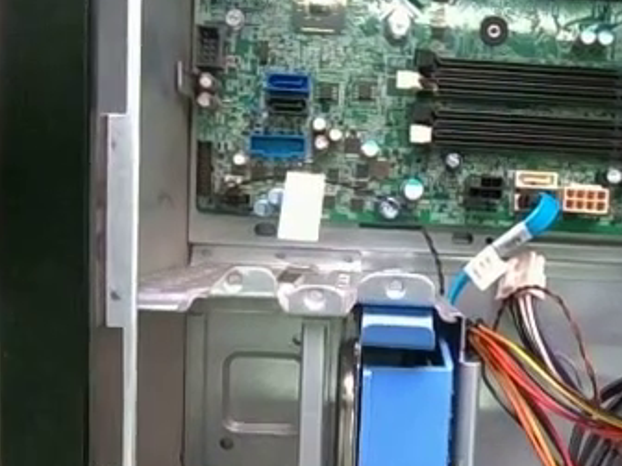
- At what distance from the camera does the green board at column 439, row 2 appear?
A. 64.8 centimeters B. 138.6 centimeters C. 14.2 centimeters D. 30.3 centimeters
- D
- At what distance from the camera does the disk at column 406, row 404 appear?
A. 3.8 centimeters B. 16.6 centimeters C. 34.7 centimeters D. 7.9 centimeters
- B
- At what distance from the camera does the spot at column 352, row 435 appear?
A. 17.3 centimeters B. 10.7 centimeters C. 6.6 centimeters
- A
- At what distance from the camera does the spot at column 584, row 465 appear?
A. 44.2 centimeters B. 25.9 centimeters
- B
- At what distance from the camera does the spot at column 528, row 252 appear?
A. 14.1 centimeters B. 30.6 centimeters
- B
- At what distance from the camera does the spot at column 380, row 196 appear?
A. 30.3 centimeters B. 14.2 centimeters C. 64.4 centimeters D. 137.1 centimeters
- A
